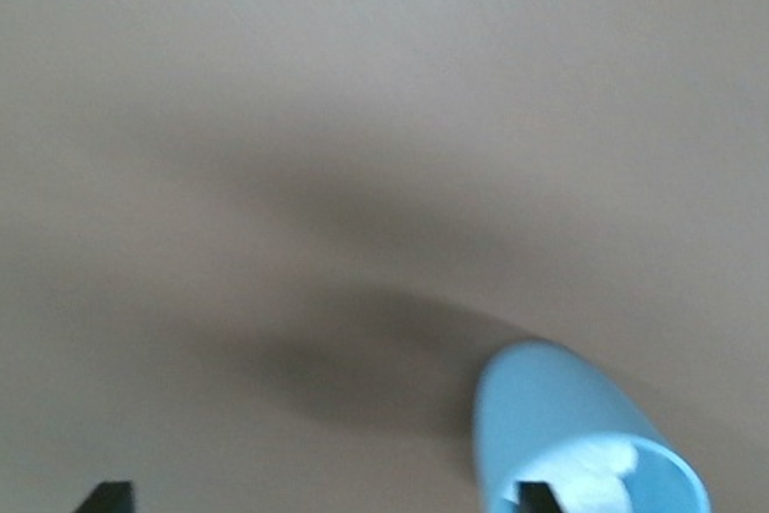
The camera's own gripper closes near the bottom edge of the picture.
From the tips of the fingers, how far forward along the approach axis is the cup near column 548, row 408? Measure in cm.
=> 10.0 centimetres along the approach axis.
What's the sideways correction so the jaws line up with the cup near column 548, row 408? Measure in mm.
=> Just about 80 millimetres right.
